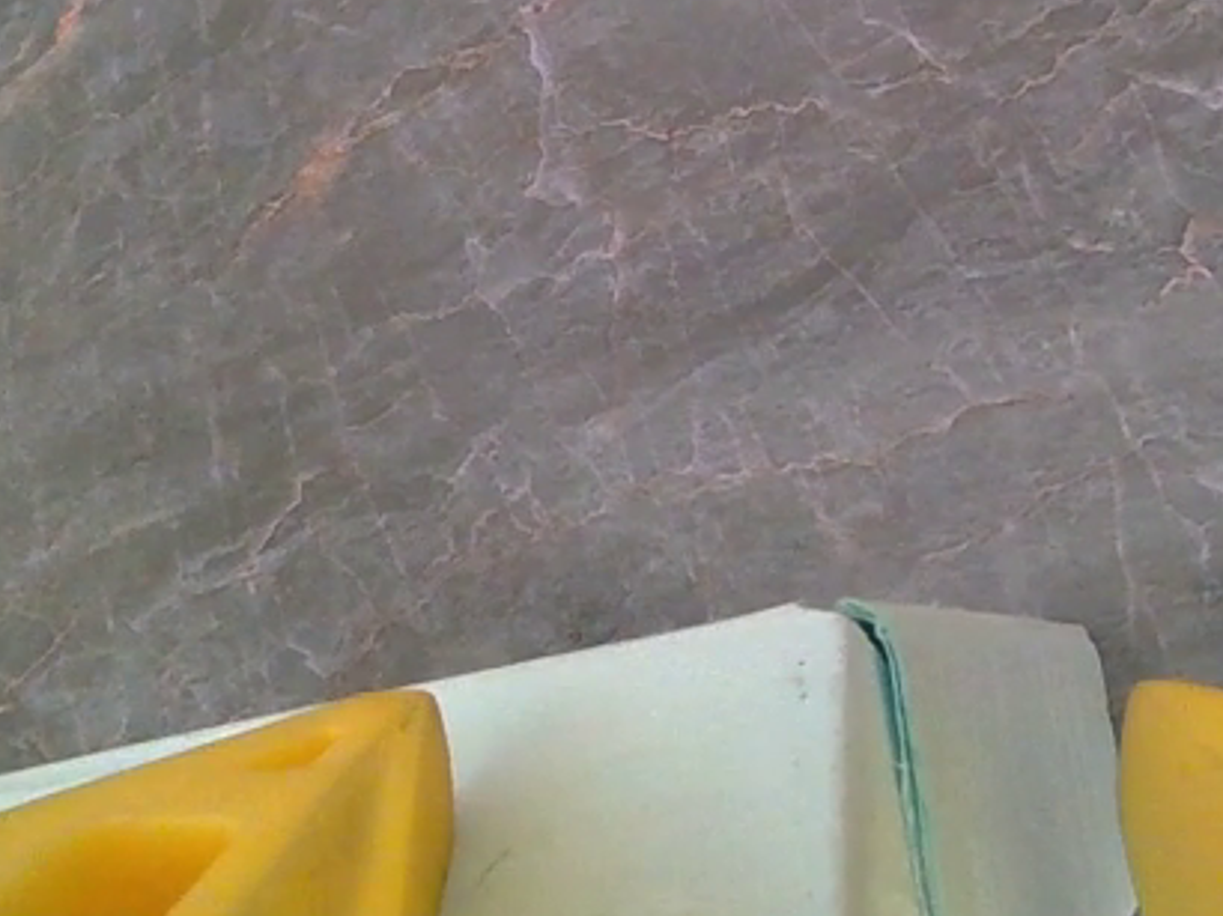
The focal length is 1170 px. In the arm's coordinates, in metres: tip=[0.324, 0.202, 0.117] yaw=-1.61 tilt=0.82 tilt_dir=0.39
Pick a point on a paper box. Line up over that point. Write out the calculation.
Paper box: pixel (678, 830)
Spot straight below the gripper: (780, 739)
Gap right in the picture: about -0.006 m
Gap up in the picture: about -0.006 m
Picture right, in the arm's axes = (cos(yaw), sin(yaw)) = (cos(-1.61), sin(-1.61)) = (-0.039, -0.999)
Picture up, in the arm's axes = (-sin(yaw), cos(yaw)) = (0.999, -0.039)
Move = gap right * picture right + gap up * picture up = -0.006 * (-0.039, -0.999) + (-0.006) * (0.999, -0.039) = (-0.006, 0.006) m
Goal = tip + move = (0.324, 0.202) + (-0.006, 0.006) = (0.318, 0.208) m
Length of the move = sqrt((-0.006)^2 + 0.006^2) = 0.008 m
Lined up before the move (within 0.02 m)? 0.008 < 0.02, so yes
